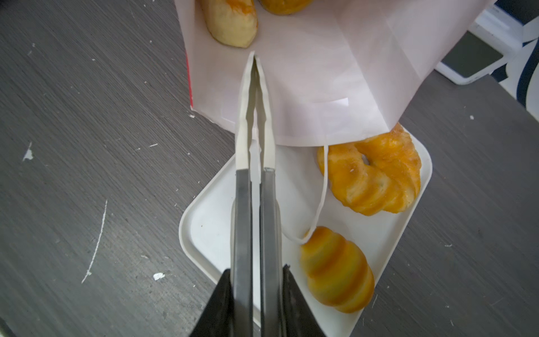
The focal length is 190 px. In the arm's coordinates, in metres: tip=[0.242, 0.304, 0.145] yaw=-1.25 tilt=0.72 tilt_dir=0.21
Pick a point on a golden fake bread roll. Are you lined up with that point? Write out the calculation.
Golden fake bread roll: pixel (231, 18)
Going straight down, the gripper lands at: (244, 245)
Error right in the picture ≈ -0.018 m
Error up in the picture ≈ 0.207 m
Picture right, in the arm's axes = (cos(yaw), sin(yaw)) = (cos(-1.25), sin(-1.25)) = (0.315, -0.949)
Picture up, in the arm's axes = (-sin(yaw), cos(yaw)) = (0.949, 0.315)
Move = error right × picture right + error up × picture up = -0.018 × (0.315, -0.949) + 0.207 × (0.949, 0.315) = (0.191, 0.082) m
Target = tip + move = (0.242, 0.304) + (0.191, 0.082) = (0.433, 0.386) m
Distance to move = √(0.191² + 0.082²) = 0.208 m
Lined up (within 0.02 m)? 0.208 ≥ 0.02, so no
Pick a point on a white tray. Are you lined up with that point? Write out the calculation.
White tray: pixel (375, 232)
Going straight down, the gripper lands at: (244, 245)
Error right in the picture ≈ 0.172 m
Error up in the picture ≈ 0.011 m
Picture right, in the arm's axes = (cos(yaw), sin(yaw)) = (cos(-1.25), sin(-1.25)) = (0.315, -0.949)
Picture up, in the arm's axes = (-sin(yaw), cos(yaw)) = (0.949, 0.315)
Move = error right × picture right + error up × picture up = 0.172 × (0.315, -0.949) + 0.011 × (0.949, 0.315) = (0.065, -0.160) m
Target = tip + move = (0.242, 0.304) + (0.065, -0.160) = (0.307, 0.144) m
Distance to move = √(0.065² + (-0.160)²) = 0.173 m
Lined up (within 0.02 m)? 0.173 ≥ 0.02, so no
